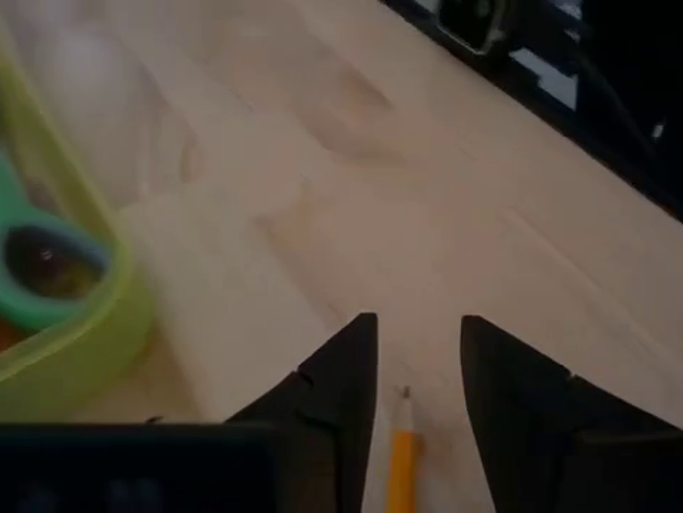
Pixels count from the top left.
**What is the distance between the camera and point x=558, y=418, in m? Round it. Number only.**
0.06

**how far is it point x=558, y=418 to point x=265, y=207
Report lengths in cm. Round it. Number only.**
16

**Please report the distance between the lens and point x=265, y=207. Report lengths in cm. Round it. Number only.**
20

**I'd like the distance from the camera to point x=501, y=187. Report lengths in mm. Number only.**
205

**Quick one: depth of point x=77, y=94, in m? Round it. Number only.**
0.25

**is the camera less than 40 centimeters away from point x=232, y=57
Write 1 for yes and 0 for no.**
1

